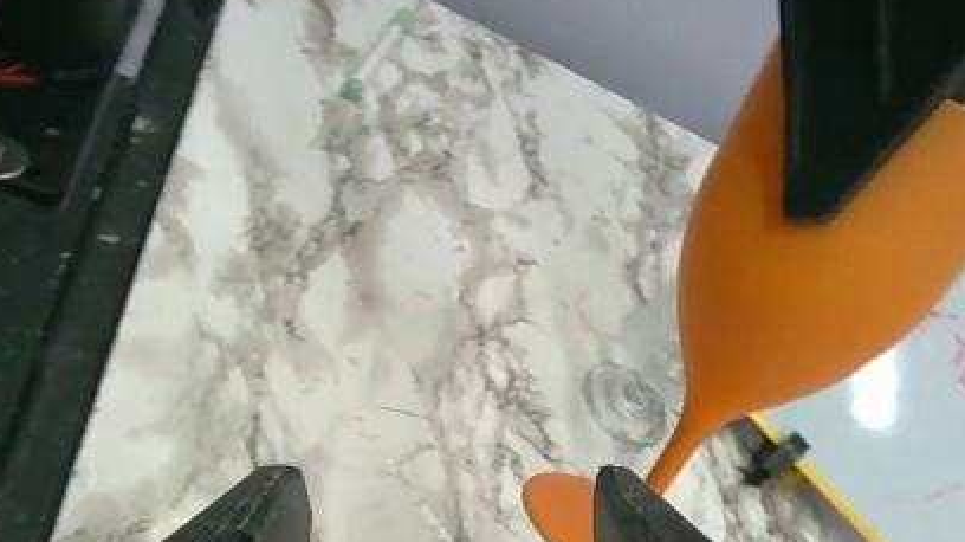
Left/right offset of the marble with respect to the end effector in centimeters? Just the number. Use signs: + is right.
-4.6
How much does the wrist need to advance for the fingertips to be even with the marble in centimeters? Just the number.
28.0
